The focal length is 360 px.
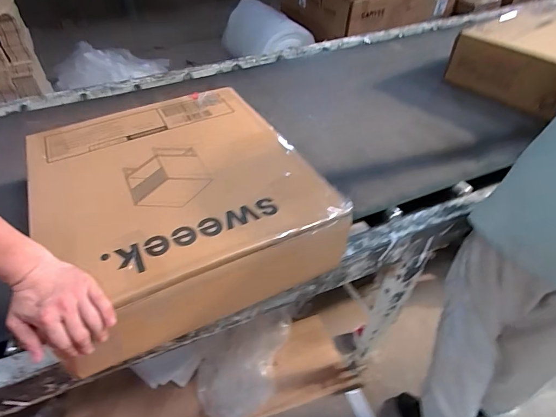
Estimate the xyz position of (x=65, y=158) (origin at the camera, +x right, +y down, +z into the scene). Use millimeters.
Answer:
(-418, -99, 671)

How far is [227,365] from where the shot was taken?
1266 millimetres

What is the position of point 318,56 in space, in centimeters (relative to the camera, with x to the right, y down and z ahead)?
(15.1, -59.5, 146.3)

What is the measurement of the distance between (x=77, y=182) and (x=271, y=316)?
942 millimetres

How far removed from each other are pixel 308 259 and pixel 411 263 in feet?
1.280

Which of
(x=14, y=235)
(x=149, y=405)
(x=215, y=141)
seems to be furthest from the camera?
(x=149, y=405)

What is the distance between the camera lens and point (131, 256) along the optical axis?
1.694 feet

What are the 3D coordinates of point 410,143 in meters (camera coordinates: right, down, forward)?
(0.350, -0.177, 1.037)

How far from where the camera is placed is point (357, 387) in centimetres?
134.2

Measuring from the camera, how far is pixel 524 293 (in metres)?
0.845

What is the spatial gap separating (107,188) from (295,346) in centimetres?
107.0

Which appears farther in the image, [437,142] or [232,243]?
[437,142]

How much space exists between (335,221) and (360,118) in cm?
59.2

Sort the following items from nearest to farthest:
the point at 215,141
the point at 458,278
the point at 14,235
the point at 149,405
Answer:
the point at 14,235 → the point at 215,141 → the point at 458,278 → the point at 149,405

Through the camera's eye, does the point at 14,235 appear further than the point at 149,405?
No

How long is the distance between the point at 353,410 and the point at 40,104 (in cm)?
149.9

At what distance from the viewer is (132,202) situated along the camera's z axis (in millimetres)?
594

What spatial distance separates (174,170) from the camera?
651 millimetres

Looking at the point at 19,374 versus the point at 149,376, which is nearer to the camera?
the point at 19,374

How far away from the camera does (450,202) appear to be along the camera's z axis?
0.886 m

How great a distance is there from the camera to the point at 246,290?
1.989 ft

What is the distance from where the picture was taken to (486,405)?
3.915 ft

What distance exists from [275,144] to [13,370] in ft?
1.951
